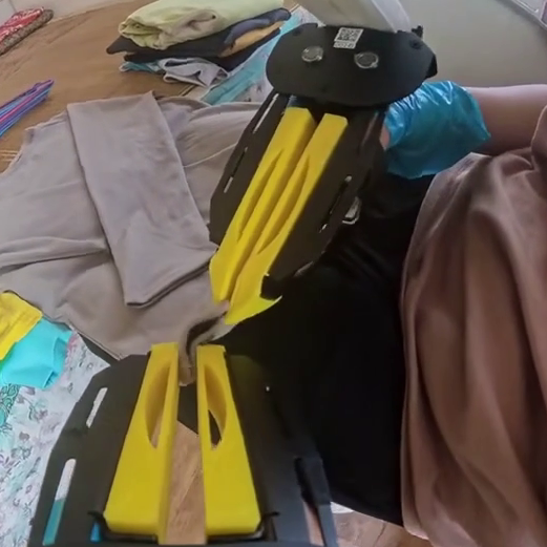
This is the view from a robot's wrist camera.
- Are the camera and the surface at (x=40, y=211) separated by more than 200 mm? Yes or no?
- yes
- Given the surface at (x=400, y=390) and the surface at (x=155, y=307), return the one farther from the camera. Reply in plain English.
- Of the surface at (x=400, y=390) and the surface at (x=155, y=307), the one with the larger depth is the surface at (x=155, y=307).
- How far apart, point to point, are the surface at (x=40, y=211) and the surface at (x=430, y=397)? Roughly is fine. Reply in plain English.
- From the surface at (x=40, y=211) to the surface at (x=430, y=397) it is 541 mm.
